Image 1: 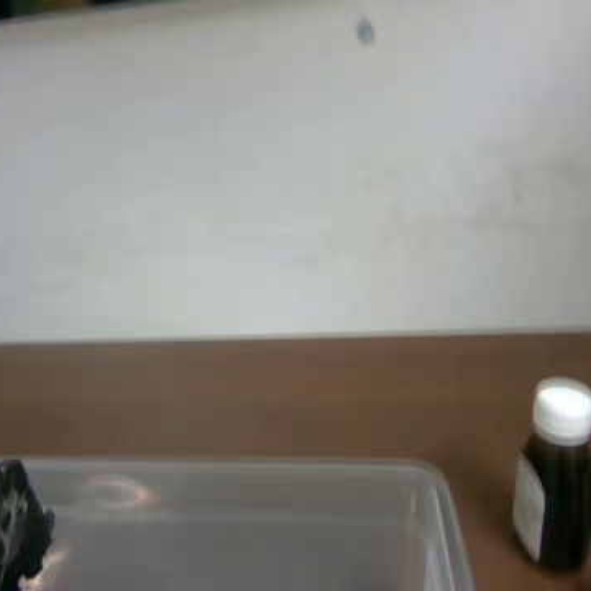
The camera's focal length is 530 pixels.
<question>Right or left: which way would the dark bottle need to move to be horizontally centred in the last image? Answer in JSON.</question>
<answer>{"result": "left"}</answer>
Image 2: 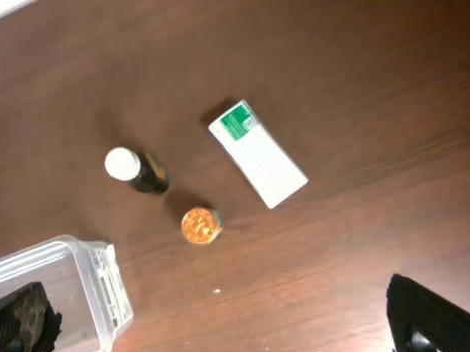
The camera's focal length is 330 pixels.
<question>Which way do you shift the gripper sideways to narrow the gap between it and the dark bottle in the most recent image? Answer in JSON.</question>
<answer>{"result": "left"}</answer>
